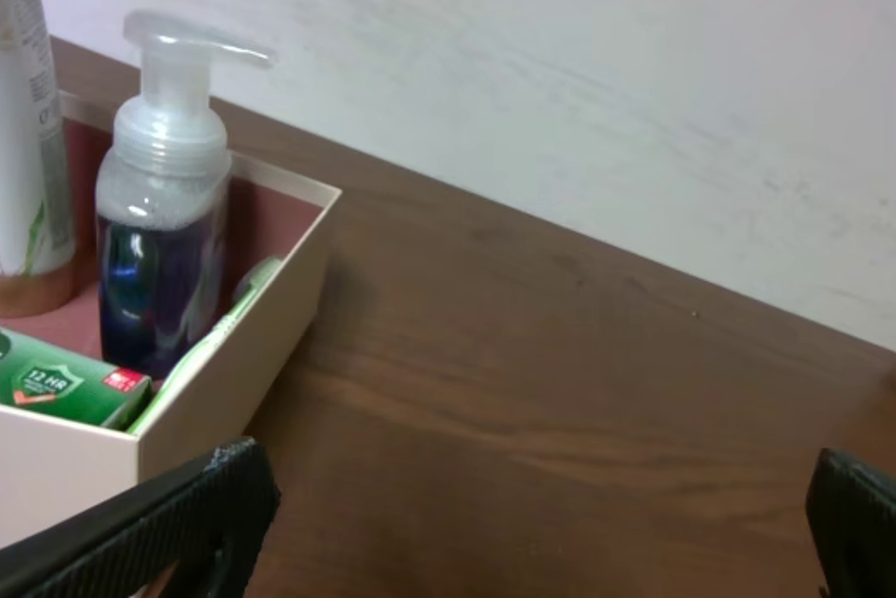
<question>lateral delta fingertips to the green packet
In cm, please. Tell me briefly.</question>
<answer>Around 19 cm left.</answer>
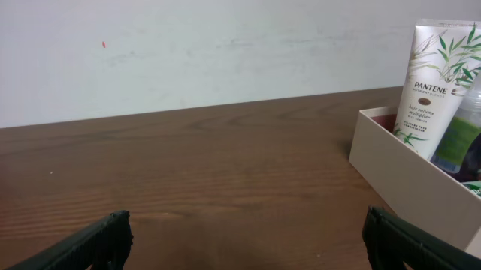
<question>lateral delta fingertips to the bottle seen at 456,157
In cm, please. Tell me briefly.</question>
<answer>Around 29 cm right.</answer>
